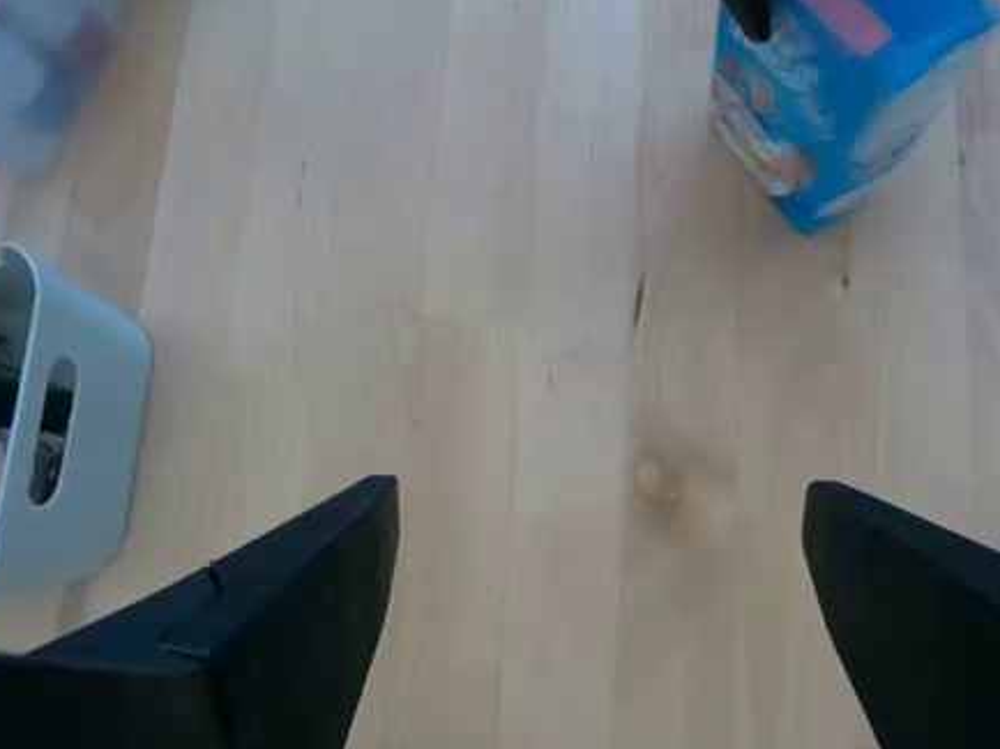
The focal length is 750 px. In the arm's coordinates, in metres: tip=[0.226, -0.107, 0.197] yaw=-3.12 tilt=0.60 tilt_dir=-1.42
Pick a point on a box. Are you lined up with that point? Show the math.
Box: at (832, 93)
Where the gripper would land if it went straight down: (599, 547)
Gap right in the image ≈ 0.078 m
Gap up in the image ≈ 0.140 m
Image right, in the arm's axes = (cos(yaw), sin(yaw)) = (cos(-3.12), sin(-3.12)) = (-1.000, -0.022)
Image up, in the arm's axes = (-sin(yaw), cos(yaw)) = (0.022, -1.000)
Move = gap right × image right + gap up × image up = 0.078 × (-1.000, -0.022) + 0.140 × (0.022, -1.000) = (-0.075, -0.142) m
Goal = tip + move = (0.226, -0.107) + (-0.075, -0.142) = (0.151, -0.249) m
Distance to move = √((-0.075)² + (-0.142)²) = 0.161 m
Lined up (within 0.02 m)? 0.161 ≥ 0.02, so no
